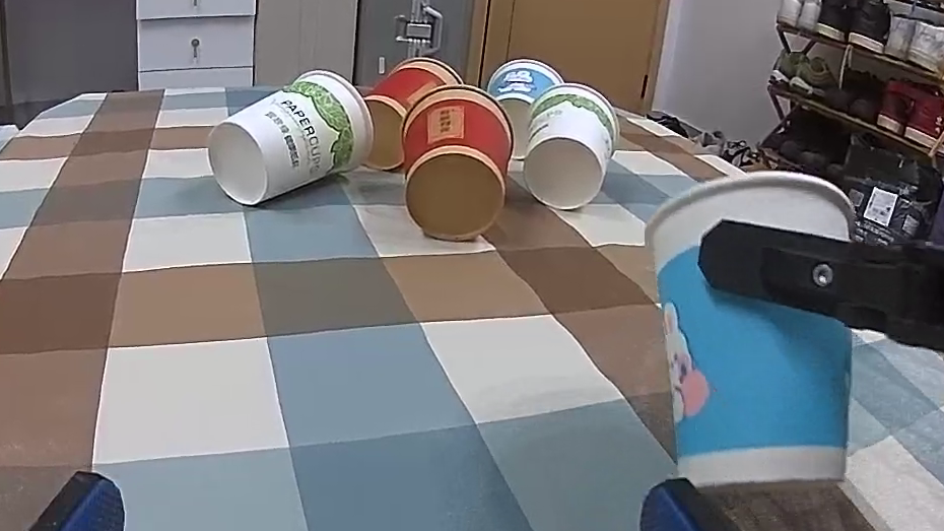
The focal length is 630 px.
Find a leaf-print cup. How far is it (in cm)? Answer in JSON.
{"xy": [304, 135], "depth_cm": 36.7}
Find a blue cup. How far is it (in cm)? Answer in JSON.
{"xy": [754, 373], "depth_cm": 14.5}
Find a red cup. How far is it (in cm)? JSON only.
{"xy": [456, 135], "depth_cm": 34.1}
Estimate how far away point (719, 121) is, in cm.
241.1
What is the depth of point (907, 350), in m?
0.280
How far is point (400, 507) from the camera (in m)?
0.190
